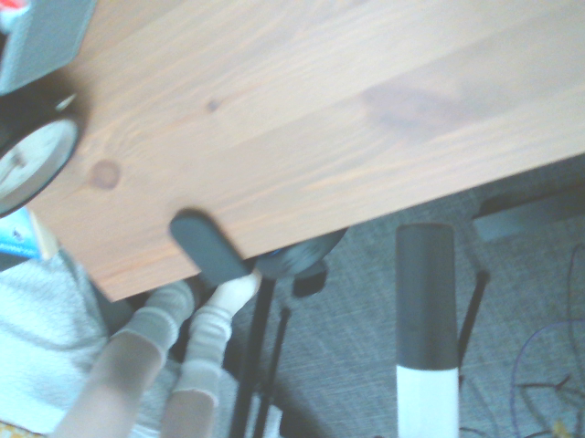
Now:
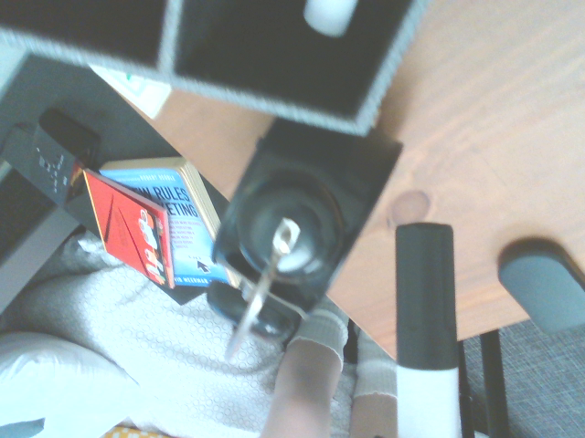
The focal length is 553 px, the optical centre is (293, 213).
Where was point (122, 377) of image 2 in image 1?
out of view
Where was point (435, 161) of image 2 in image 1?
[119, 140]
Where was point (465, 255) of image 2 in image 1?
[150, 218]
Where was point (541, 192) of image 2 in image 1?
[191, 175]
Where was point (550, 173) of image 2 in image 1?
[194, 161]
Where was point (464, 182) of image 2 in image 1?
[141, 160]
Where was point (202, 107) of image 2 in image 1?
out of view
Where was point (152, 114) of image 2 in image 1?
out of view
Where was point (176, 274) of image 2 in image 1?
out of view
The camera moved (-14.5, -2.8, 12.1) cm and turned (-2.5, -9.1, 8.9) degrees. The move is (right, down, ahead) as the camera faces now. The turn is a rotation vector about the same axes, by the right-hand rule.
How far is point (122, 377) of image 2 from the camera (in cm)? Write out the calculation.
Match in image 1: out of view, so can't triangulate
Estimated depth ≈ 109.5 cm
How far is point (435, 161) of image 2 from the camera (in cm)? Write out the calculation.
Match in image 1: (119, 140)
Lens distortion: small
Without the rotation = (119, 140) rotated by (2.5, 9.1, -8.9) degrees = (200, 139)
Disparity in x = 200 - 435 = -235 px
Pixels from centre = 200 - 293 = -93 px
Depth = (focal length · move right - pixels from centre · move ahead) / disparity = (553 · (-14.5) - (-93) · 12.1) / (-235) = (-8018.5 - (-1125.3)) / (-235) = -6893.2 / (-235) = 29.3 cm
